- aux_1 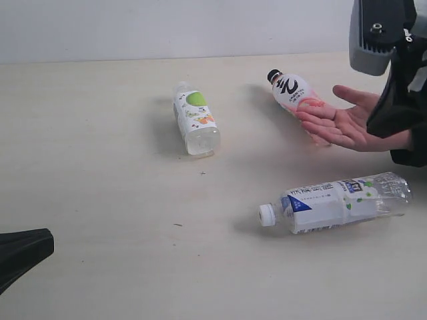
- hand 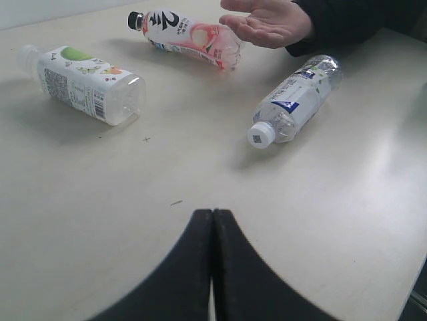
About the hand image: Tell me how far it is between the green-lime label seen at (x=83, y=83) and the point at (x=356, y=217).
The actual distance between the green-lime label seen at (x=83, y=83) and the point at (x=356, y=217) is close to 13.6 in.
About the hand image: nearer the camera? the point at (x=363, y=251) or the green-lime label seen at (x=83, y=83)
Weighing the point at (x=363, y=251) against the green-lime label seen at (x=83, y=83) for camera distance, the nearer is the point at (x=363, y=251).
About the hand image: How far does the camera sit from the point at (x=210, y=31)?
From the lens, the point at (x=210, y=31) is about 21.1 in away.
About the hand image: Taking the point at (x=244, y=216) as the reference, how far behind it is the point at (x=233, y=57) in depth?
Compared with the point at (x=244, y=216), the point at (x=233, y=57) is farther from the lens by 8.0 in.
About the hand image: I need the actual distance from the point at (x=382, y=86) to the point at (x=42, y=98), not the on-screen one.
The estimated distance from the point at (x=42, y=98) to the point at (x=382, y=86) is 21.7 in.
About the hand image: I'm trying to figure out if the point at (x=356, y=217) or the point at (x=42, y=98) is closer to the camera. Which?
Checking the point at (x=356, y=217) against the point at (x=42, y=98), the one with less depth is the point at (x=356, y=217).
